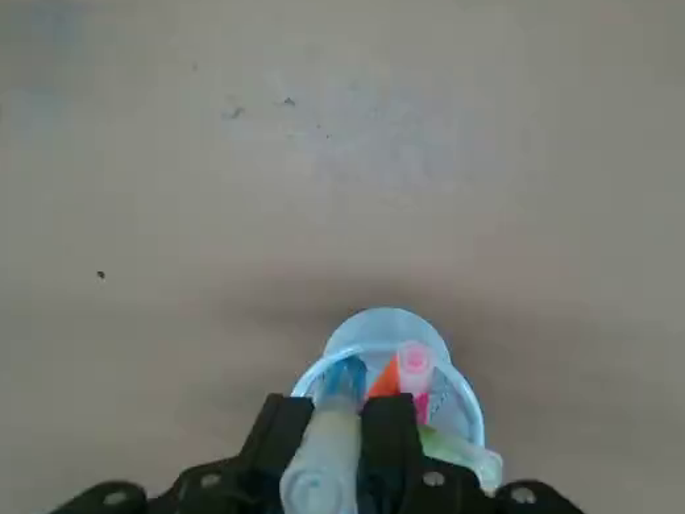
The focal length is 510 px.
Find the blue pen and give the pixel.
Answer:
(337, 384)

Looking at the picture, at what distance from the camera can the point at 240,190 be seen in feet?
1.04

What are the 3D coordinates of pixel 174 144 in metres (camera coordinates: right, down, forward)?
(-0.103, -0.069, 0.319)

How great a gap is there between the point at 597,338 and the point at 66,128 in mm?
353

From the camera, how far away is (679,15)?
0.28 m

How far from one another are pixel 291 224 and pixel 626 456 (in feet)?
0.84

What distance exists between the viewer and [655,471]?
0.31 meters

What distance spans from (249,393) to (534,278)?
19.3cm

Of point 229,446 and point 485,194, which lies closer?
point 485,194

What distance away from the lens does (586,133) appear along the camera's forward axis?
0.29m

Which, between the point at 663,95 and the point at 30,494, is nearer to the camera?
the point at 663,95

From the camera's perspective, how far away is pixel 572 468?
31.3cm

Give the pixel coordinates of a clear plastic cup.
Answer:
(402,369)

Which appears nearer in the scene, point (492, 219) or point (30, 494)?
point (492, 219)

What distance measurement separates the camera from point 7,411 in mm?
346

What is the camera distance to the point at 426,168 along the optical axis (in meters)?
0.30

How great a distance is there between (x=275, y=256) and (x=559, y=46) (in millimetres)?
210

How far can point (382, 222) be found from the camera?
311mm

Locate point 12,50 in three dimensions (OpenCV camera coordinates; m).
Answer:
(-0.202, -0.126, 0.324)
